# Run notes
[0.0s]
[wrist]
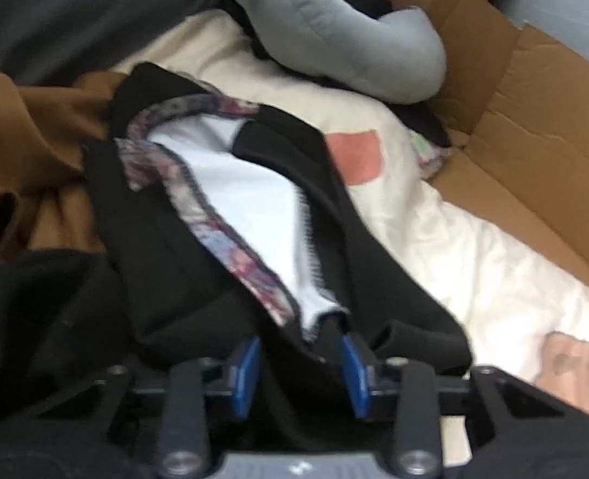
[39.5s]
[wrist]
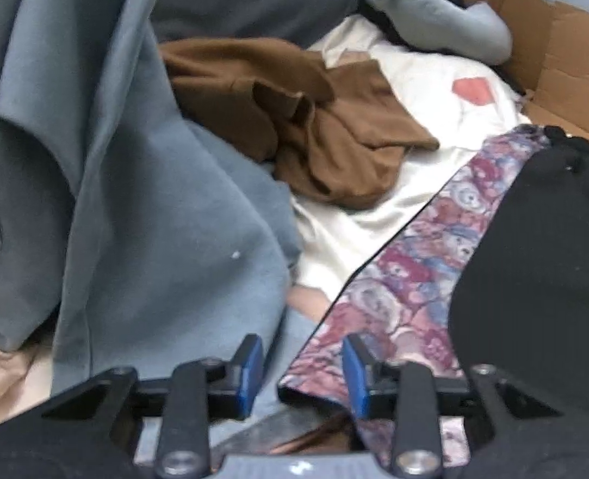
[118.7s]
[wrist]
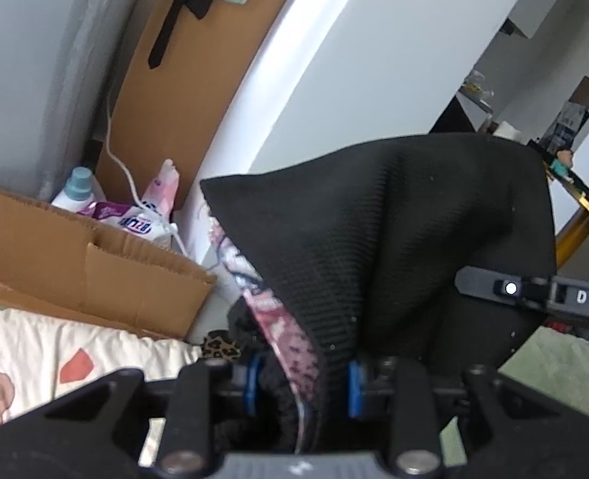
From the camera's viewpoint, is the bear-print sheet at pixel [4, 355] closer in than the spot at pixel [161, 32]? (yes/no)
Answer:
Yes.
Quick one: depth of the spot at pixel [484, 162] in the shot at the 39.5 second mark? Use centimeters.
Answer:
About 38.1 centimeters.
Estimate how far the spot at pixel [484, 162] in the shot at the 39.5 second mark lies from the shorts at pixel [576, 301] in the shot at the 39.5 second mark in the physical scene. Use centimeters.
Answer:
About 18.0 centimeters.
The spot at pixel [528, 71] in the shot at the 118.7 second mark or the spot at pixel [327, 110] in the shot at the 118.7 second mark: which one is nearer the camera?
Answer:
The spot at pixel [327, 110] in the shot at the 118.7 second mark.
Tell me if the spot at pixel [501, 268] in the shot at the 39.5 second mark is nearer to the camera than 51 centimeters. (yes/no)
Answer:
Yes.
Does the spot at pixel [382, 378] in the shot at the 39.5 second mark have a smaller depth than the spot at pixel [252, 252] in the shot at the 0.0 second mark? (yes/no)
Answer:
Yes.
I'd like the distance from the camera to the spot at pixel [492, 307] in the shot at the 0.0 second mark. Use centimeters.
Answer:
About 30.9 centimeters.
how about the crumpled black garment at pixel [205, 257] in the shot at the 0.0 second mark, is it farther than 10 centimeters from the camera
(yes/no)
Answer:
Yes.
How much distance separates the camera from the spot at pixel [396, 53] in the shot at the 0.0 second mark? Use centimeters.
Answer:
About 36.3 centimeters.
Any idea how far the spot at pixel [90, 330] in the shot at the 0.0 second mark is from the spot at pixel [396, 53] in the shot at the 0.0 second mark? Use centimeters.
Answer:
About 35.9 centimeters.
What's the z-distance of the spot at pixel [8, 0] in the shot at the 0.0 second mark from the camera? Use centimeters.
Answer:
About 23.6 centimeters.
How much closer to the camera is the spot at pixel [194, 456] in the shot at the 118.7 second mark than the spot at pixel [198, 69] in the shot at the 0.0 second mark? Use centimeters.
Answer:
28.8 centimeters.
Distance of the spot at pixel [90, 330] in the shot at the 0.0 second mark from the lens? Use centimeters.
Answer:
About 16.7 centimeters.
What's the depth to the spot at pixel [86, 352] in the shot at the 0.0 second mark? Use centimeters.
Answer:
About 16.3 centimeters.
